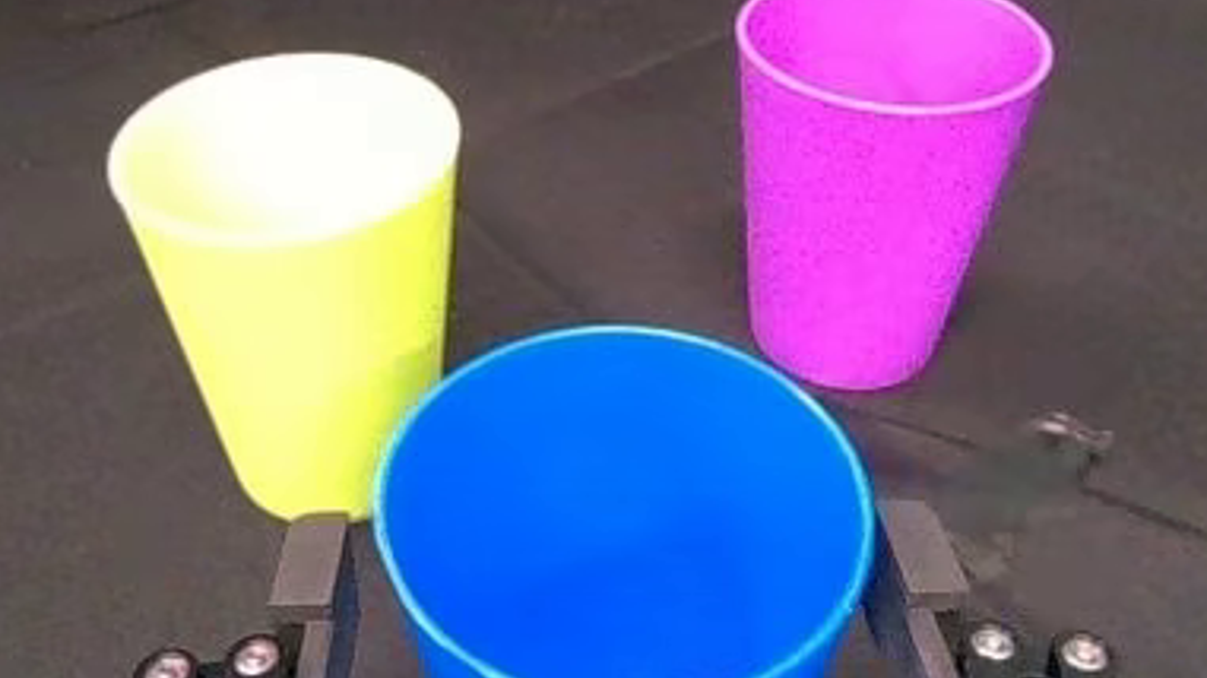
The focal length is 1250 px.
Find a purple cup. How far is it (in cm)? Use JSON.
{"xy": [853, 194], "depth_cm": 25.3}
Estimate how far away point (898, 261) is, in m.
0.263
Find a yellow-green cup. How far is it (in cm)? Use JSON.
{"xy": [283, 185], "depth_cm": 25.6}
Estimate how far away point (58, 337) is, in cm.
30.9
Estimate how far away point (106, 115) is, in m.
0.396
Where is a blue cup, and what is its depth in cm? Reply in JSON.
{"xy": [622, 518], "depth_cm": 20.5}
